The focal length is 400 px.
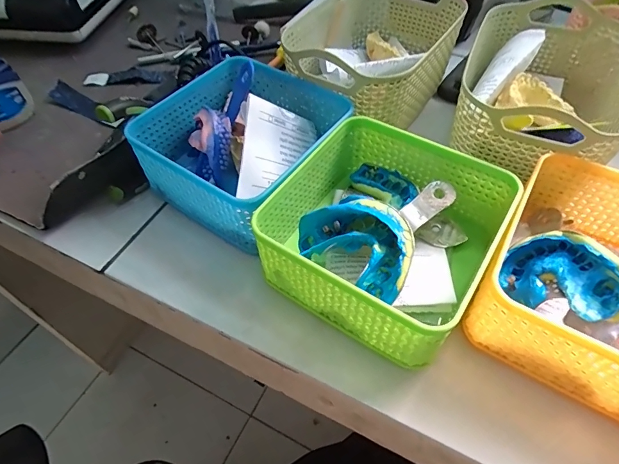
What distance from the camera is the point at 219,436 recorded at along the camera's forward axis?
3.114 ft

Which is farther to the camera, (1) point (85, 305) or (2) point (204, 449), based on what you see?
(2) point (204, 449)

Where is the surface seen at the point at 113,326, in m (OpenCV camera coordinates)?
(-0.448, 0.216, 0.925)

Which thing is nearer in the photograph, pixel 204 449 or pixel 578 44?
pixel 578 44

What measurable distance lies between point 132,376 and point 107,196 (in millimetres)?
833

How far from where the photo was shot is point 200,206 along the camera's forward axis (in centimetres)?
30.1

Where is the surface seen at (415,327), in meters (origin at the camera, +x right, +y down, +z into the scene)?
(0.053, 0.048, 0.202)

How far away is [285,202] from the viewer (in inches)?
10.62

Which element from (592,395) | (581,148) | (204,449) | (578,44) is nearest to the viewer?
(592,395)

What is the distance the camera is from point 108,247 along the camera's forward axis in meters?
0.307

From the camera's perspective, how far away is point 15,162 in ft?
1.227

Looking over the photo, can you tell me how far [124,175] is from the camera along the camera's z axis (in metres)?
0.326

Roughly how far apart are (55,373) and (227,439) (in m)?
0.539

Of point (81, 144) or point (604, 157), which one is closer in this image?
point (604, 157)

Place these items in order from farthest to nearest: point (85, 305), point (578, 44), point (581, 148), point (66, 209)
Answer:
point (85, 305) → point (578, 44) → point (66, 209) → point (581, 148)

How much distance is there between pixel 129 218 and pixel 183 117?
9.5cm

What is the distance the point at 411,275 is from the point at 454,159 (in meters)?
0.084

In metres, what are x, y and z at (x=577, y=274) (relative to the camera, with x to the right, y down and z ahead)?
(0.154, 0.025, 0.233)

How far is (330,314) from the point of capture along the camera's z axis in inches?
10.08

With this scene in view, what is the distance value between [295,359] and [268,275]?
0.057m

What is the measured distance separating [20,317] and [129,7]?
87.9 centimetres

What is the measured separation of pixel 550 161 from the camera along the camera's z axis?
0.274 m

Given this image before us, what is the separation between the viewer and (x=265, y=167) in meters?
0.307
